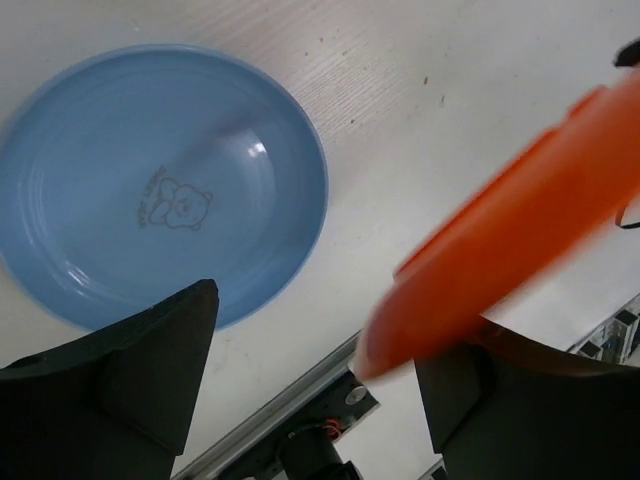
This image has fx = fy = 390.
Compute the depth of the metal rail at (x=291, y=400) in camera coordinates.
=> 0.439 metres, roughly.
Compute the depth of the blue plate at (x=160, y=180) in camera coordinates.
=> 0.246 metres, roughly.
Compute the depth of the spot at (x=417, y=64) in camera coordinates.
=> 0.297 metres, roughly.
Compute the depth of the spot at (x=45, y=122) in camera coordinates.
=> 0.197 metres, roughly.
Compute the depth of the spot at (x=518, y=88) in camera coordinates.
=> 0.361 metres, roughly.
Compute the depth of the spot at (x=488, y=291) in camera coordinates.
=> 0.094 metres, roughly.
